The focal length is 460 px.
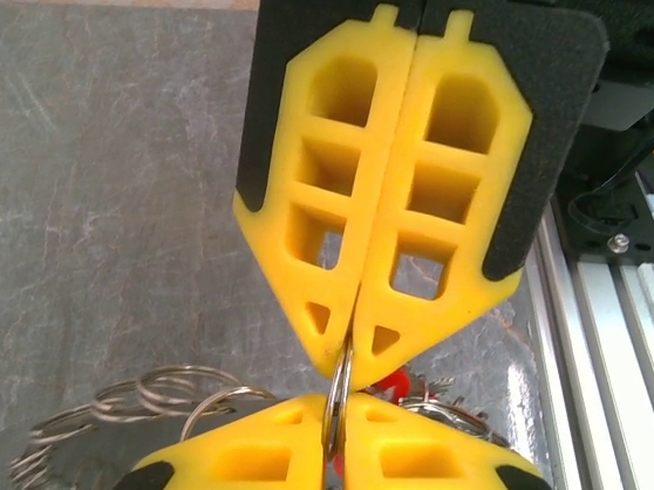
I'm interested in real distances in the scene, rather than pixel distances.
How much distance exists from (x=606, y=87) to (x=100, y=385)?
0.299 m

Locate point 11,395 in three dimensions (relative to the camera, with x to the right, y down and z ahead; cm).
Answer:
(-19.4, 9.3, 28.1)

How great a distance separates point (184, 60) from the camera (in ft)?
1.652

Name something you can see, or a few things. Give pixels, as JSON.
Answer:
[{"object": "thin metal keyring", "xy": [339, 405]}, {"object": "red tag", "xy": [396, 382]}]

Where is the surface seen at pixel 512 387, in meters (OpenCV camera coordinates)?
(0.113, 0.086, 0.278)

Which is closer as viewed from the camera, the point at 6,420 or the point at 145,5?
the point at 6,420

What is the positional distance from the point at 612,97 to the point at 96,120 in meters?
0.452

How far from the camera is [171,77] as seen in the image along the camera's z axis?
1.586 ft

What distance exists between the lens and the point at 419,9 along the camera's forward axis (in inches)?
2.65

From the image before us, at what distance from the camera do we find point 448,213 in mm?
84

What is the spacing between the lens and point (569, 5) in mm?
65

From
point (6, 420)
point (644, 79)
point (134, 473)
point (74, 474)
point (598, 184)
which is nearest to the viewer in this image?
point (134, 473)

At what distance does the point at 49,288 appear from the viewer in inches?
12.87

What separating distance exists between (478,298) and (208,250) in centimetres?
29.4

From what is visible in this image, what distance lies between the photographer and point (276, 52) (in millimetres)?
74

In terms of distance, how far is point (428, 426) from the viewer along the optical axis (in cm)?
7.5

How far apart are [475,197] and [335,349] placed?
36 mm
